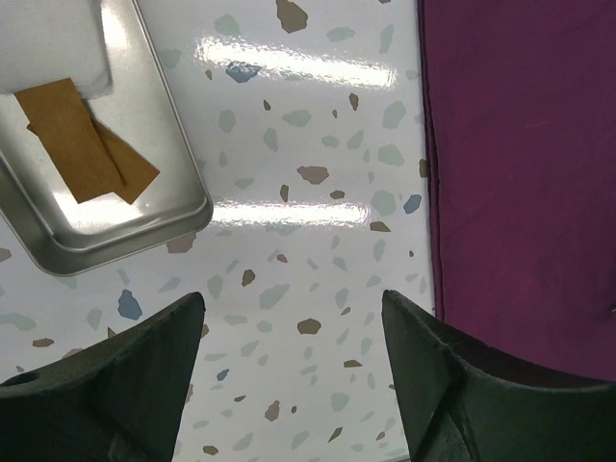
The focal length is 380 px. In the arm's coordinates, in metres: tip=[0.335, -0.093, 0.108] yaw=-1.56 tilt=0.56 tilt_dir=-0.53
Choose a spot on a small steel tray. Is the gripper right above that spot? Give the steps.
Small steel tray: pixel (69, 238)
Spot straight below the gripper: (250, 219)
Gap right in the picture ≈ -0.099 m
Gap up in the picture ≈ -0.001 m
Picture right, in the arm's axes = (cos(yaw), sin(yaw)) = (cos(-1.56), sin(-1.56)) = (0.011, -1.000)
Picture up, in the arm's axes = (-sin(yaw), cos(yaw)) = (1.000, 0.011)
Move = gap right · picture right + gap up · picture up = -0.099 · (0.011, -1.000) + (-0.001) · (1.000, 0.011) = (-0.002, 0.099) m
Goal = tip + move = (0.335, -0.093) + (-0.002, 0.099) = (0.333, 0.006) m
Distance to move = √((-0.002)² + 0.099²) = 0.099 m
Lined up (within 0.02 m)? 0.099 ≥ 0.02, so no
